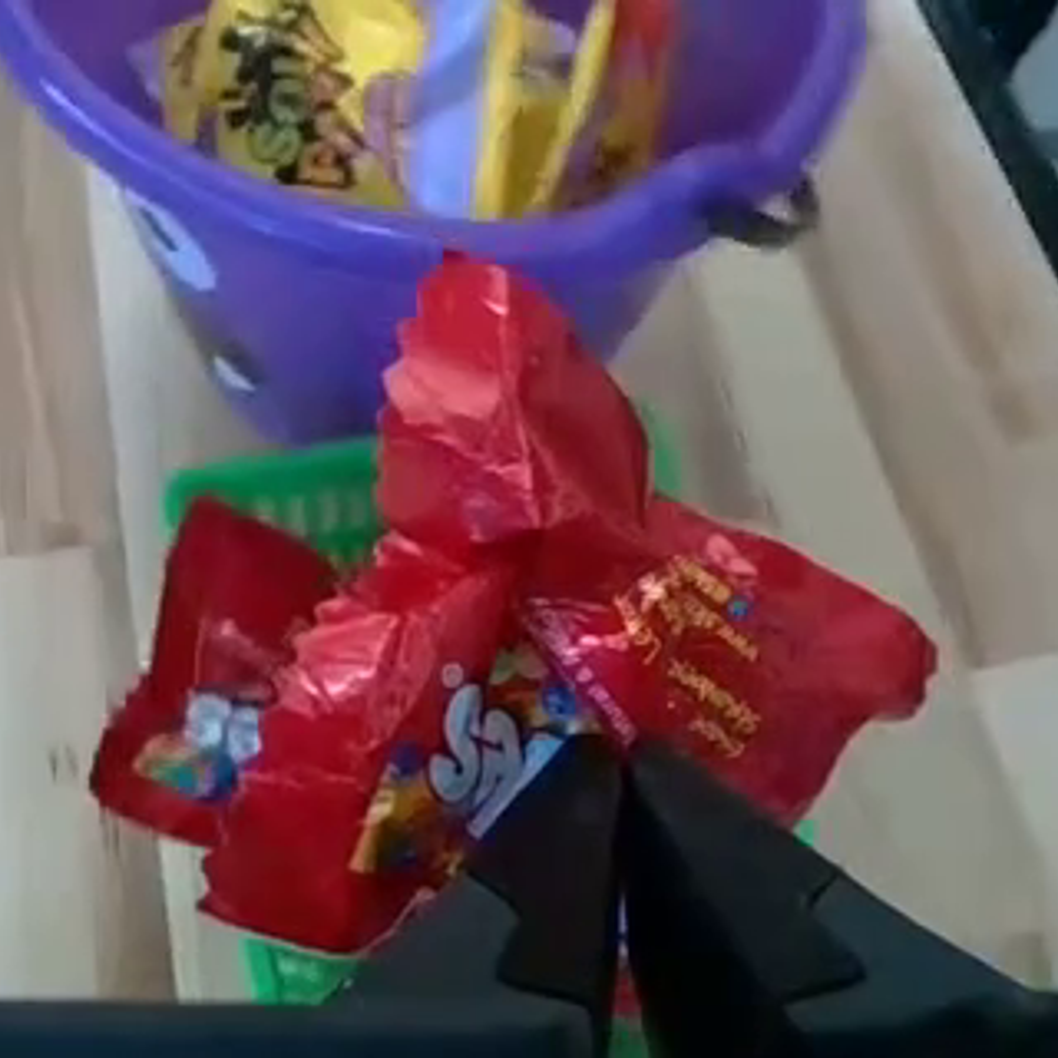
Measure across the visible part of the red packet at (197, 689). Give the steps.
Actual size ≈ 6.4 cm
Edge pixels: (140, 820), (269, 526)
Apparent size = √((269 - 140)² + (820 - 526)²) = 321 px
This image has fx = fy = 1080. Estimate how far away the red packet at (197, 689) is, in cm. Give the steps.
Distance from the camera = focal length · actual size / apparent size = 1080 · 6.4 / 321 = 21.5 cm
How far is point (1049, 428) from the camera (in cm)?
34.0
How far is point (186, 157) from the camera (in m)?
0.170
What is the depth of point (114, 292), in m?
0.311
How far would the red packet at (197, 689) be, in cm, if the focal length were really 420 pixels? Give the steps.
Distance from the camera = focal length · actual size / apparent size = 420 · 6.4 / 321 = 8.4 cm
